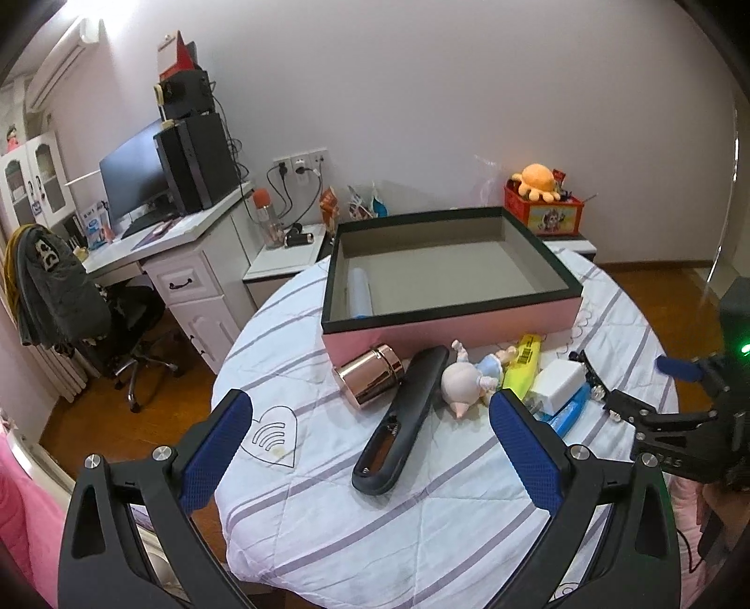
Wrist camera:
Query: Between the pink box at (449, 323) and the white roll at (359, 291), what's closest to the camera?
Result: the pink box
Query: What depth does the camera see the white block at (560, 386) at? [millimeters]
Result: around 197 mm
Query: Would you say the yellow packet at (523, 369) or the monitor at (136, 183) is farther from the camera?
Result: the monitor
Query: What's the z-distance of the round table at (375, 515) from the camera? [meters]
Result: around 0.174 m
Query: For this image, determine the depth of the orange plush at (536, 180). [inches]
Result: around 36.4 in
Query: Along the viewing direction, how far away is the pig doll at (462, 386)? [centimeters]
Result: around 22.4 cm
